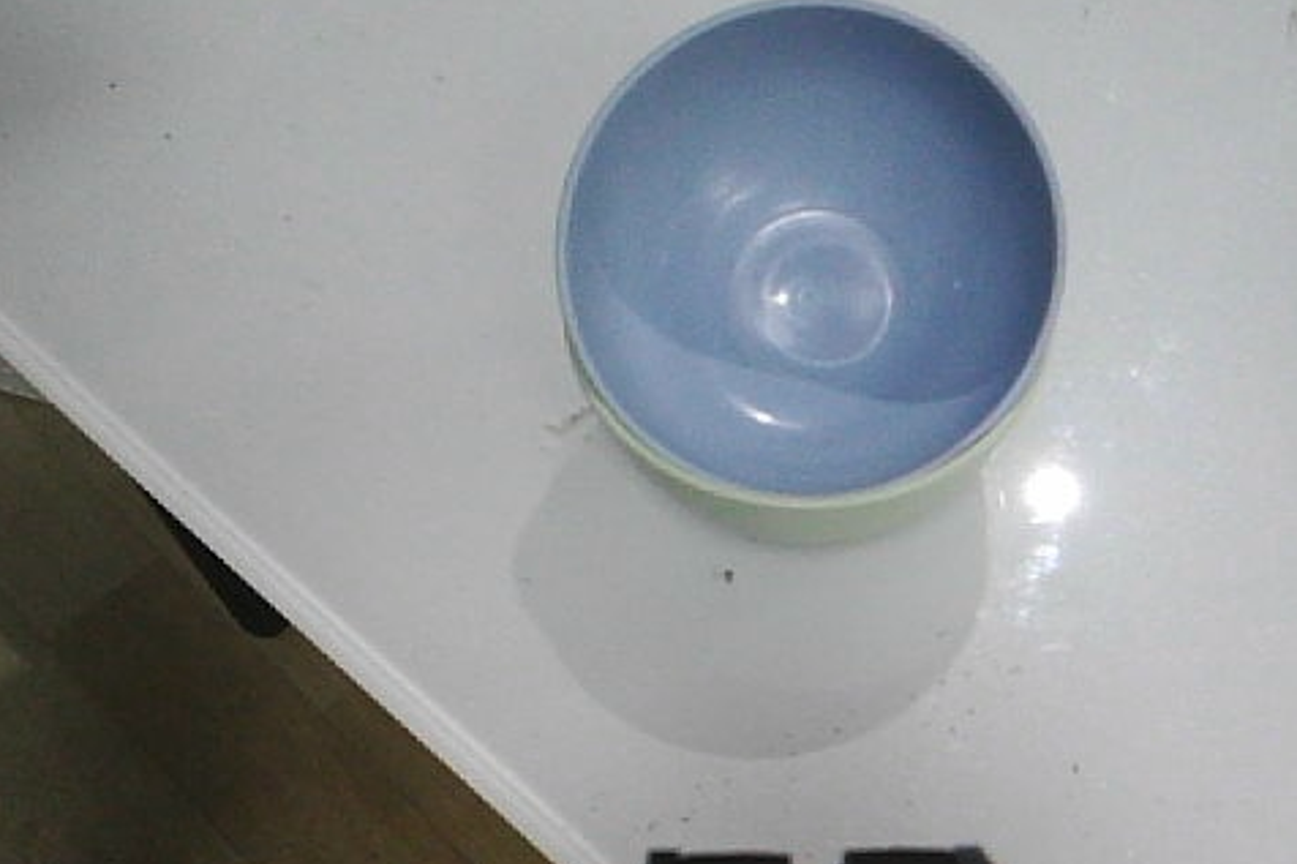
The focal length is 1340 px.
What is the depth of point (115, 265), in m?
0.45
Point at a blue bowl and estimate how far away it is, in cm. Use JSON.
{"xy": [810, 219], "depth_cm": 40.6}
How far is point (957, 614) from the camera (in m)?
0.39
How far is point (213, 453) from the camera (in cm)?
41.6
